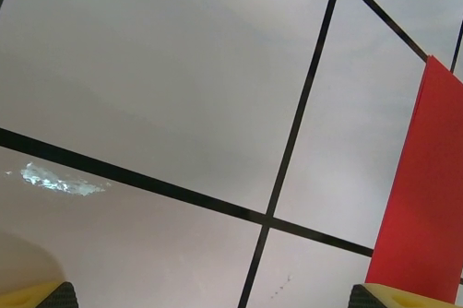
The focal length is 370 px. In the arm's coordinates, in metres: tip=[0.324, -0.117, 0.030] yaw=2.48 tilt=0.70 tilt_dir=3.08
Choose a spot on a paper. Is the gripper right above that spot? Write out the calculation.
Paper: pixel (441, 193)
Spot straight below the gripper: (171, 273)
Offset right in the image ≈ 0.168 m
Offset up in the image ≈ 0.010 m
Image right, in the arm's axes = (cos(yaw), sin(yaw)) = (cos(2.48), sin(2.48)) = (-0.789, 0.614)
Image up, in the arm's axes = (-sin(yaw), cos(yaw)) = (-0.614, -0.789)
Move = offset right · image right + offset up · image up = 0.168 · (-0.789, 0.614) + 0.010 · (-0.614, -0.789) = (-0.139, 0.095) m
New position = tip + move = (0.324, -0.117) + (-0.139, 0.095) = (0.185, -0.022) m
Distance to move = √((-0.139)² + 0.095²) = 0.168 m
Lined up (within 0.02 m)? 0.168 ≥ 0.02, so no
